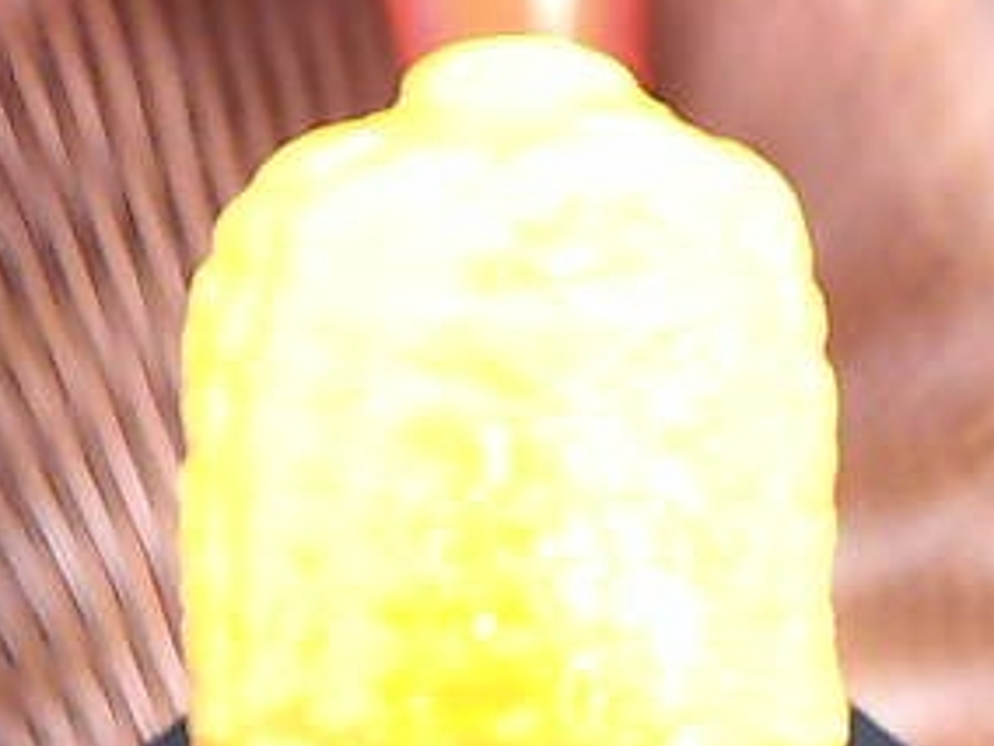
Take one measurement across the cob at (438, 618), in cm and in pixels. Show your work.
True span ~ 4.0 cm
Edges: (187, 618), (831, 618)
Apparent span = 831 - 187 = 644 px
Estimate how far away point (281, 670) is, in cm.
9.1
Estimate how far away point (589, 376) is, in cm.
8.8
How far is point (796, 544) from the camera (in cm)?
9.6
